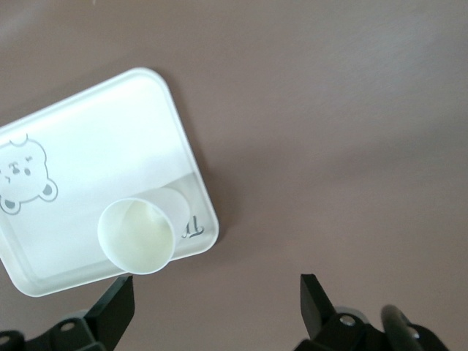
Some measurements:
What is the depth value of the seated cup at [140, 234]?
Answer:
The seated cup at [140, 234] sits about 32.0 cm away.
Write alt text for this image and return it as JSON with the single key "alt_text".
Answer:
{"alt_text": "A white cup on a white tray with a cartoon bear drawing, on a brownish surface, with black gripper parts at the bottom edge."}
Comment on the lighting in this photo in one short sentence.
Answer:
The lighting is soft, with faint shadows and a gentle sheen on the table.
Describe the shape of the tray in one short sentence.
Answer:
The tray is a rectangle with rounded corners.
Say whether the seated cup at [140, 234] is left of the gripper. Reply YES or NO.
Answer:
YES.
